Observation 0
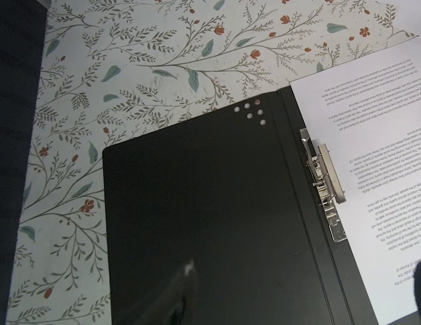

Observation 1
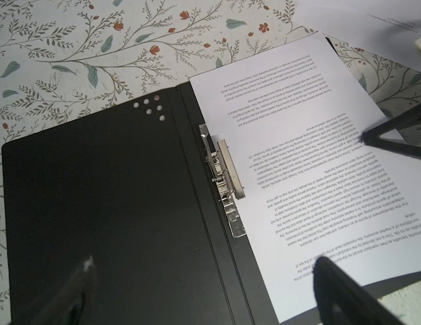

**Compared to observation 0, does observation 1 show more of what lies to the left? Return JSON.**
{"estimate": "no"}

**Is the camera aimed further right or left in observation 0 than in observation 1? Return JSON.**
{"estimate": "left"}

